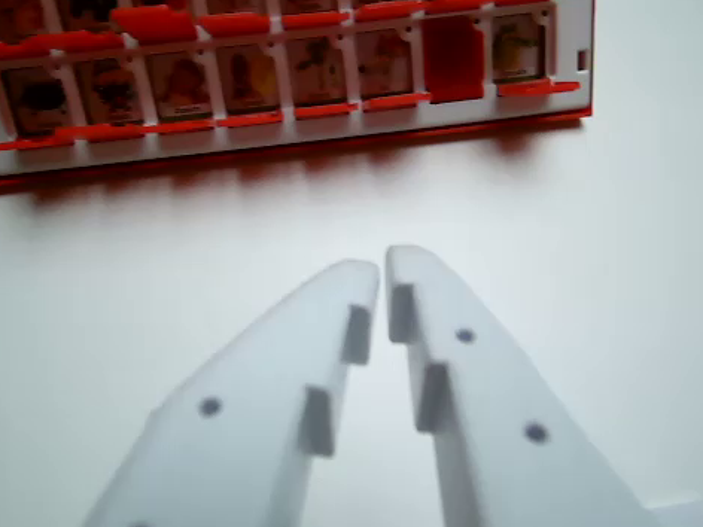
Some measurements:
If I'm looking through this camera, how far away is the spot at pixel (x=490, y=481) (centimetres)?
5.8
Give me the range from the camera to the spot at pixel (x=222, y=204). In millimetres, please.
233
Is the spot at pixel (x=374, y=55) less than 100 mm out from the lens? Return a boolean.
false
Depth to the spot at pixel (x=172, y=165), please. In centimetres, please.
24.2
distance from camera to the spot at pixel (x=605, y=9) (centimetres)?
29.1
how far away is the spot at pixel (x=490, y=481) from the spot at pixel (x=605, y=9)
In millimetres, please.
316
